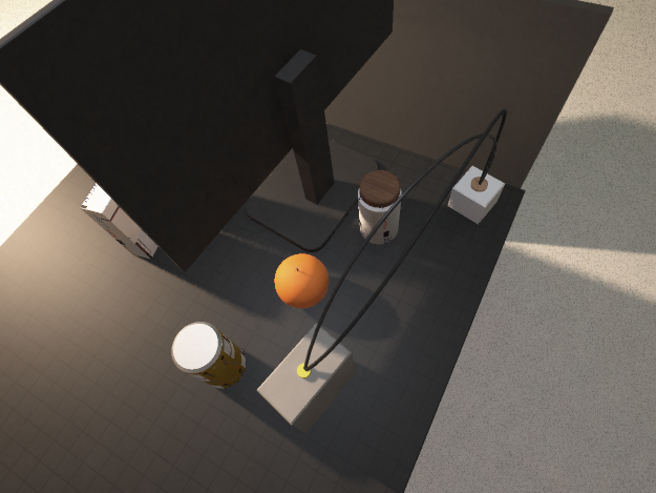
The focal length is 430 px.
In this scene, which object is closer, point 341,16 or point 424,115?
point 341,16

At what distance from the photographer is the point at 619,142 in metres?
1.502

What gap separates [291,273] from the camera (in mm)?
622

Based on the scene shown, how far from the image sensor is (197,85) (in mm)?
429

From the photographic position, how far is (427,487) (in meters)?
1.082

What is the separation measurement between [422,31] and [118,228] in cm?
70.3

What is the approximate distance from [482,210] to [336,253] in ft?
0.800

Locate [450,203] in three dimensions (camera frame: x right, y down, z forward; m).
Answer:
(0.208, -0.073, 0.723)

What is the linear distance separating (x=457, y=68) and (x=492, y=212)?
377 millimetres

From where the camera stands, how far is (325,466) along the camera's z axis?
0.571 metres

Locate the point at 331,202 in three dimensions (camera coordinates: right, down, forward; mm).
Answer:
(6, -78, 752)

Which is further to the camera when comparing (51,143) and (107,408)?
(51,143)

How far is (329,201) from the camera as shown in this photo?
0.753 m

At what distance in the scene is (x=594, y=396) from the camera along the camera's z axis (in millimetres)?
1140

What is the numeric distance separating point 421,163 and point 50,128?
601mm

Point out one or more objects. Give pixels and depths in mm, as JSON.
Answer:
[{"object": "can", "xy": [208, 355], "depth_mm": 531}, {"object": "jar", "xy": [377, 203], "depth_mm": 605}, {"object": "monitor", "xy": [202, 104], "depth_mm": 446}]

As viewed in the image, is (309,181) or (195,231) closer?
(195,231)

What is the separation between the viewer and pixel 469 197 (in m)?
0.677
